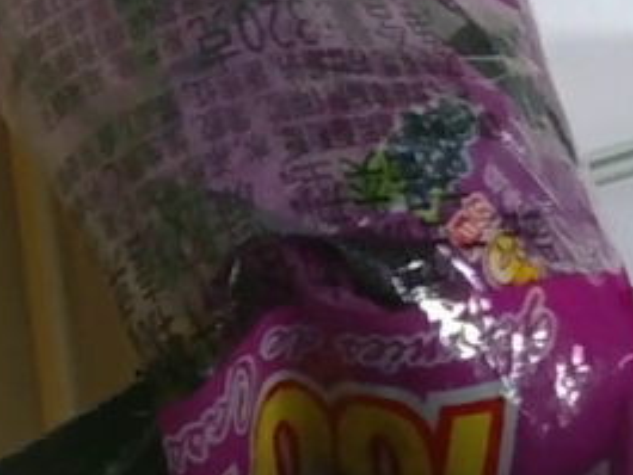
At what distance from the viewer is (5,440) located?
0.152 meters

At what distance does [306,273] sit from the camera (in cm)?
8.8

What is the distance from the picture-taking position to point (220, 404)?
0.289ft

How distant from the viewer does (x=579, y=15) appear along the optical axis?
732 millimetres

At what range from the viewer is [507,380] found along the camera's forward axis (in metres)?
0.086

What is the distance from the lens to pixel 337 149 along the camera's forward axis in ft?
0.295

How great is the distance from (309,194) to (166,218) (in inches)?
0.53

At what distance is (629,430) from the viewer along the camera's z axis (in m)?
0.091

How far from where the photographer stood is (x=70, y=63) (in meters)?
0.098

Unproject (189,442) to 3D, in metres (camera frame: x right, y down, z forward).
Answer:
(-0.010, 0.017, 0.090)

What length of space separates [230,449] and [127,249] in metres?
0.020

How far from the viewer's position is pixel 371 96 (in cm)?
9.2

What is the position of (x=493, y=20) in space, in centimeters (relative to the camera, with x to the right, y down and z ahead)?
(1.7, -2.1, 9.9)

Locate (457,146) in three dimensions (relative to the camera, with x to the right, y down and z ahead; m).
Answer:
(0.013, -0.008, 0.092)

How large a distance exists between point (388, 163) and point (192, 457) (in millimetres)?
30

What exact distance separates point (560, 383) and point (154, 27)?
4.8cm
